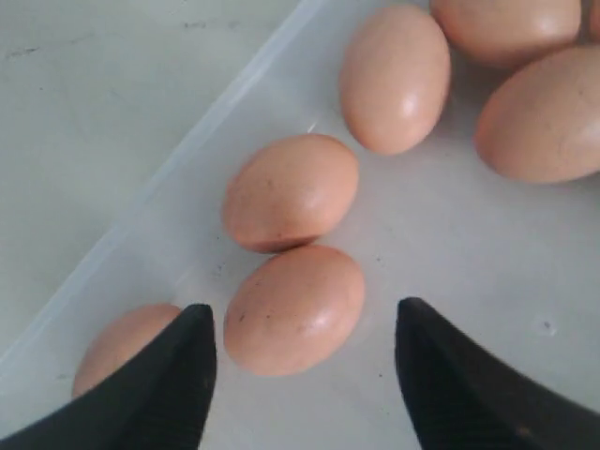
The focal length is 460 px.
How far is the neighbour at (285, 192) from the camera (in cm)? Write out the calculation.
Actual size ≈ 5.5 cm
Edges: (222, 211), (358, 172)
Size in pixels = √((358 − 222)² + (211 − 172)²) = 141 px
Depth = focal length × actual size / size in pixels = 460 × 5.5 / 141 = 17.9 cm
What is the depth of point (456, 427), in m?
0.081
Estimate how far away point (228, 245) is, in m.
0.216
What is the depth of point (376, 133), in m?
0.169
